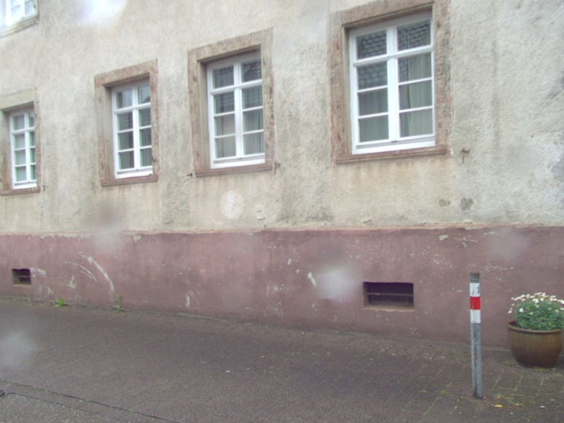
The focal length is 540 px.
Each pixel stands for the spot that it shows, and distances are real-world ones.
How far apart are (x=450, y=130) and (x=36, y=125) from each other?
23.1 feet

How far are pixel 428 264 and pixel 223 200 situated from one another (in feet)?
9.19

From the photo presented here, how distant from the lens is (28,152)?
9.81m

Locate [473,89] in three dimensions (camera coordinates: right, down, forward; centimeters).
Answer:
(192, -119, 570)

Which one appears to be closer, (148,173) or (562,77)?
(562,77)

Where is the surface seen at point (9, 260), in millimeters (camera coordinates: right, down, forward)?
(-5051, 879, 9718)

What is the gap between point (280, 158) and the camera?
682cm

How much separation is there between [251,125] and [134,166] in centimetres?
244

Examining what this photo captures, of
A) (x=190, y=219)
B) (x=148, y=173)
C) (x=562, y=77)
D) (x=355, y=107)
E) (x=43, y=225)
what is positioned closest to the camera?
(x=562, y=77)

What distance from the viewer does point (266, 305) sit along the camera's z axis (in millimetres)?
6879

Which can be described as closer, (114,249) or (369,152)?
(369,152)

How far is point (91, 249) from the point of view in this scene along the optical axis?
8.56 meters

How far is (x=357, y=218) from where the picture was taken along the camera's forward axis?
20.7 ft

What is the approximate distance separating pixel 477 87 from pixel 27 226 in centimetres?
775

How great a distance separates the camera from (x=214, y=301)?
730 cm

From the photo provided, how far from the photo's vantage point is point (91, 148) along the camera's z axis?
8.65 metres

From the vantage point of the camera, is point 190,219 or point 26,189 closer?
point 190,219

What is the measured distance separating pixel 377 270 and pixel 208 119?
3.17m

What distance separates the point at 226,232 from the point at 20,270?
15.4 ft

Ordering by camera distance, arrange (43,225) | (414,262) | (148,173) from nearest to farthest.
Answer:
(414,262), (148,173), (43,225)

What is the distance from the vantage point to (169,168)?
7.78 metres

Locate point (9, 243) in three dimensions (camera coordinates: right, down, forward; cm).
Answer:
(-504, 56, 972)

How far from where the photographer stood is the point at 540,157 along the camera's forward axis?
17.8ft
